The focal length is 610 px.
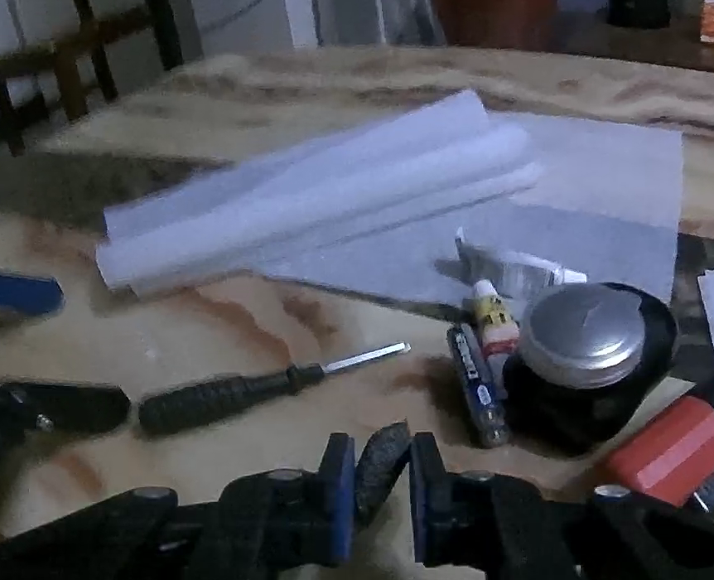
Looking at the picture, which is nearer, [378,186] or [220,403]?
[220,403]

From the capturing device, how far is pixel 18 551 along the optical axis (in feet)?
0.217

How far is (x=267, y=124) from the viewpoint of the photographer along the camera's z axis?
47.5 centimetres

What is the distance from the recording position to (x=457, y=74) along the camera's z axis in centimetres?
50.3

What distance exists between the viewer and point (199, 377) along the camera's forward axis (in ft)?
0.804

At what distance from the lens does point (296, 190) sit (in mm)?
293

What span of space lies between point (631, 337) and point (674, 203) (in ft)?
0.536

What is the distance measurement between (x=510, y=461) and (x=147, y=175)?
13.74 inches

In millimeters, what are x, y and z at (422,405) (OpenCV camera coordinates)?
(23, 40, 214)

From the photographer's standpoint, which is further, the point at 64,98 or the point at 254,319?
the point at 64,98

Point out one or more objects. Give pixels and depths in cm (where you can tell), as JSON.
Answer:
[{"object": "battery", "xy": [475, 390], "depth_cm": 19.0}, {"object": "small glue tube", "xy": [494, 311], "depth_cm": 23.1}, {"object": "wooden chair", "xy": [84, 9]}, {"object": "metal lid", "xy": [590, 357], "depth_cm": 16.6}, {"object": "black screwdriver", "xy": [250, 394], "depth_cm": 22.3}]

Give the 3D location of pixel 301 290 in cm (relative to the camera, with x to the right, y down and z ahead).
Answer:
(-2.5, 0.0, 28.2)

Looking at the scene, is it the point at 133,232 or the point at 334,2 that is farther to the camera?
the point at 334,2

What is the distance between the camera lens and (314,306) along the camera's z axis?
271 millimetres

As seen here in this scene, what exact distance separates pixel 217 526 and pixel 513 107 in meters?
0.406

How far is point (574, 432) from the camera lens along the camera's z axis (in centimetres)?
17.5

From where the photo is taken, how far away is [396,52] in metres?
0.592

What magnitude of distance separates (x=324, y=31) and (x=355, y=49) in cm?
70.1
